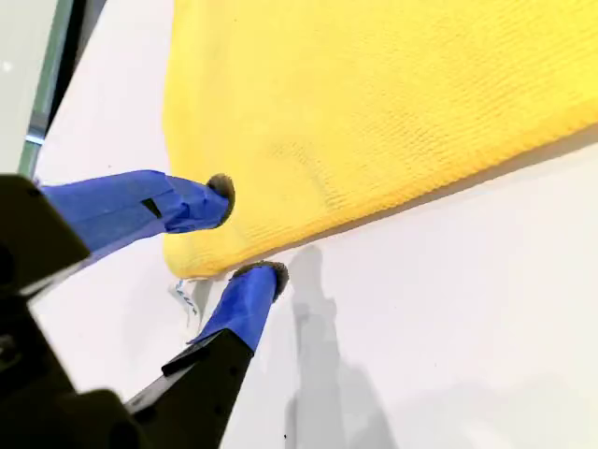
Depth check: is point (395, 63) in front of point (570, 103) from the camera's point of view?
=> No.
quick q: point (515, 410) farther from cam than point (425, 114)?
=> No.
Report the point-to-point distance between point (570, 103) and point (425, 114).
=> Approx. 3.9 cm.
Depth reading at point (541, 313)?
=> Approx. 10.2 cm.
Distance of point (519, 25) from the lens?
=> Approx. 10.8 cm.
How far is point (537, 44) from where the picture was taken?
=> Approx. 10.4 cm.
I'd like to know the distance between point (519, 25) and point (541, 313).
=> Approx. 7.2 cm.
